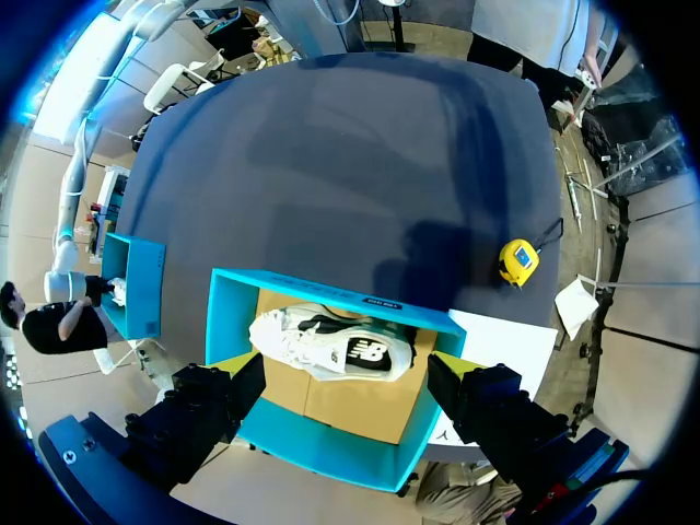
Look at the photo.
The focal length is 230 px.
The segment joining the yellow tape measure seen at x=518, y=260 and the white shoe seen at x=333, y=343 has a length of 12.5 inches.
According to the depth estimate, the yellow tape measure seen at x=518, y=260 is 11.7 inches from the camera.
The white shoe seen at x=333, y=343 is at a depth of 12.3 inches.
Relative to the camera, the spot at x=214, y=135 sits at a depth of 21.1 inches.
